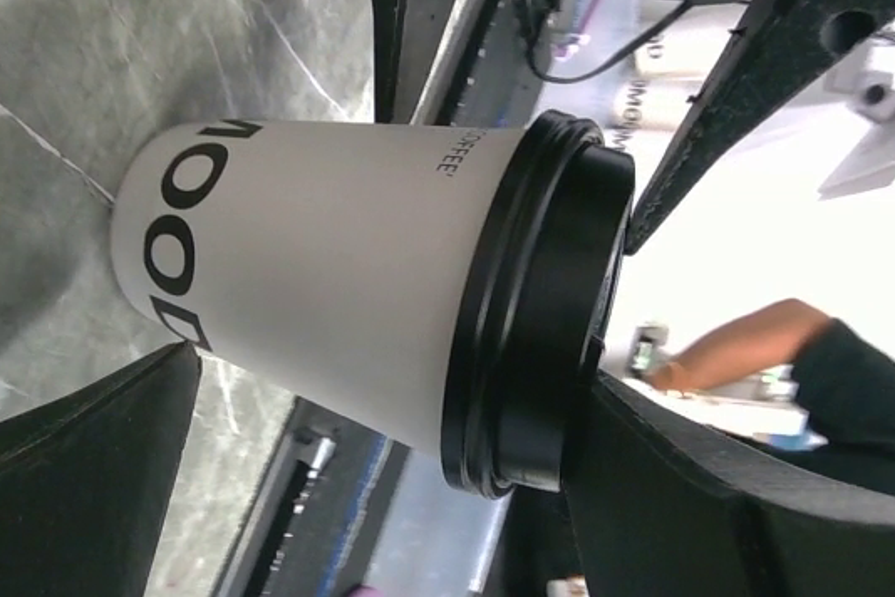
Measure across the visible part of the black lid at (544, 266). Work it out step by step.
True size: about 8.1 cm
Opposite edges: (492, 495), (579, 119)
Size in the image = sqrt((579 - 492)^2 + (495 - 119)^2) = 386 px
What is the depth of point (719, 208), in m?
1.146
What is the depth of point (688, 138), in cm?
14.8
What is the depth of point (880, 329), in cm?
110.0
